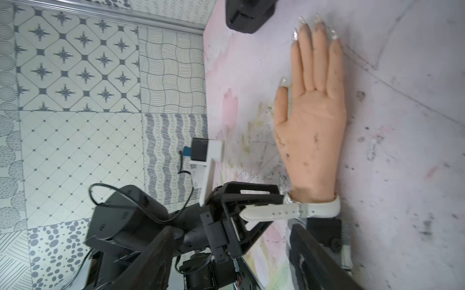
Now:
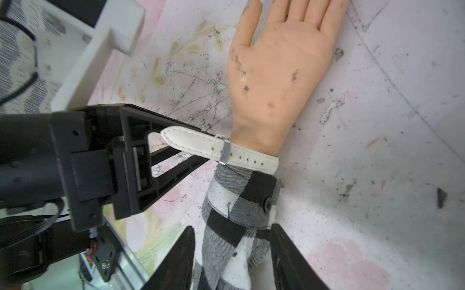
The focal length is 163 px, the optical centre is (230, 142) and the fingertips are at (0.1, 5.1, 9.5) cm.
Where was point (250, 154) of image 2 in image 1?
[300, 207]
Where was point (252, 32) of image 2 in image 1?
[285, 110]
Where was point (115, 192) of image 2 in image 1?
[228, 242]
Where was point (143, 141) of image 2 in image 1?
[235, 212]
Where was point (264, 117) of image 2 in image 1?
[305, 174]
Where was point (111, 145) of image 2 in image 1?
[222, 216]
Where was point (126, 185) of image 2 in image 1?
[232, 238]
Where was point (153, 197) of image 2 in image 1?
[248, 244]
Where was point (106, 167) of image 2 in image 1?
[222, 229]
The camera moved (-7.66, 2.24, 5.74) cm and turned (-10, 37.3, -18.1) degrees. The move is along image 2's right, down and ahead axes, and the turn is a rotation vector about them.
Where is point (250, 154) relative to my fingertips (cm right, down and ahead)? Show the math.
Same point in image 1: (300, 207)
Lens distortion: small
Without the rotation = (300, 207) rotated by (10, -37.3, 18.1) degrees = (172, 175)
Shift in x = 172 - 250 = -78 px
Pixels from centre = 172 - 230 = -58 px
Depth = (focal length × move right - pixels from centre × move ahead) / shift = (163 × (-7.66) - (-58) × 5.74) / (-78) = (-1248.58 - (-332.92)) / (-78) = -915.66 / (-78) = 11.7 cm
Right of the camera = (x - centre x) × depth / focal length = (250 - 230) × 11.7 / 163 = 1.4 cm
Down from the camera = (y - centre y) × depth / focal length = (154 - 142) × 11.7 / 163 = 0.9 cm
Offset = (right, down, depth) - fingertips = (1.4, 0.9, 11.7) - (0.1, 5.1, 9.5) = (1.3, -4.2, 2.2) cm
Would closing now pinch that exact spot? no
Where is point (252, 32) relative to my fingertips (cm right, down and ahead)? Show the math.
Same point in image 1: (285, 110)
Lens distortion: small
Without the rotation = (285, 110) rotated by (10, -37.3, 18.1) degrees = (189, 82)
Shift in x = 189 - 252 = -63 px
Pixels from centre = 189 - 230 = -41 px
Depth = (focal length × move right - pixels from centre × move ahead) / shift = (163 × (-7.66) - (-41) × 5.74) / (-63) = (-1248.58 - (-235.34)) / (-63) = -1013.24 / (-63) = 16.1 cm
Right of the camera ≈ 2.2 cm
Down from the camera ≈ -10.0 cm
Offset = (right, down, depth) - fingertips = (2.2, -10.0, 16.1) - (0.1, 5.1, 9.5) = (2.1, -15.1, 6.6) cm
Would closing now pinch that exact spot? no
